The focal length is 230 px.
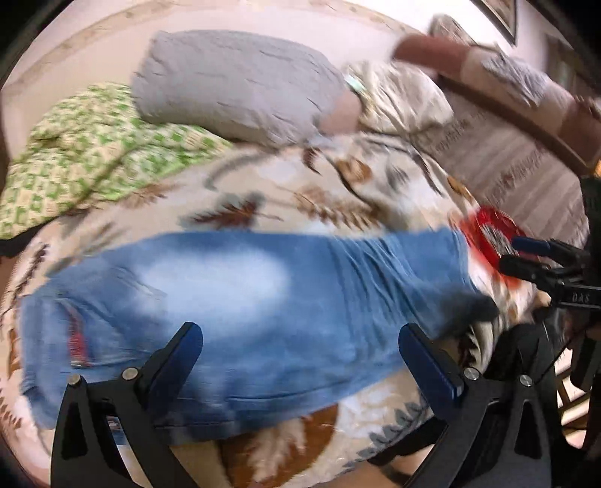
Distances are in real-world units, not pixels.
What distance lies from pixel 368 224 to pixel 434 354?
0.310 m

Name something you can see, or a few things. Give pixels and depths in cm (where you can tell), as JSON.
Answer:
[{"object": "leaf-patterned blanket", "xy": [300, 202], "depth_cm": 39.0}, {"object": "grey quilted pillow", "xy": [233, 82], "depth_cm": 41.4}, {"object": "cream cushion", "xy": [397, 98], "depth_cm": 61.9}, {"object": "green patterned cloth", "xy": [94, 161]}]

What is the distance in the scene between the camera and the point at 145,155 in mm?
385

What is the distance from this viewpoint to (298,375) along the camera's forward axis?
0.611 ft

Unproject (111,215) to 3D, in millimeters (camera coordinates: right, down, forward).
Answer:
(-349, -79, 317)

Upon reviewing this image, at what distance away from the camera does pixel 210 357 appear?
18.1 centimetres

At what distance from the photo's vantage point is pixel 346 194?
1.394 feet

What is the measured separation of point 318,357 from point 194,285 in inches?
5.51

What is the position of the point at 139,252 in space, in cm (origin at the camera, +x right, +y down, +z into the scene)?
(-17.8, -0.6, 21.1)

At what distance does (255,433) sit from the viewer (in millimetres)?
160

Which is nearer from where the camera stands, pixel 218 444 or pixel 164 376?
pixel 164 376

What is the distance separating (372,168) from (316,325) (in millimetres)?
445

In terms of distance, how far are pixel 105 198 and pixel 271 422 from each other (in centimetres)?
48.8

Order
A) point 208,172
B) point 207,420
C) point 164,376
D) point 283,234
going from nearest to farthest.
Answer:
point 164,376
point 207,420
point 283,234
point 208,172

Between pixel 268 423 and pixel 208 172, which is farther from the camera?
pixel 208 172

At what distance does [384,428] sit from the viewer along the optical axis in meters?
0.175

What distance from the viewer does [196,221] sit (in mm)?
332

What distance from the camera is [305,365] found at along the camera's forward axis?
191 millimetres
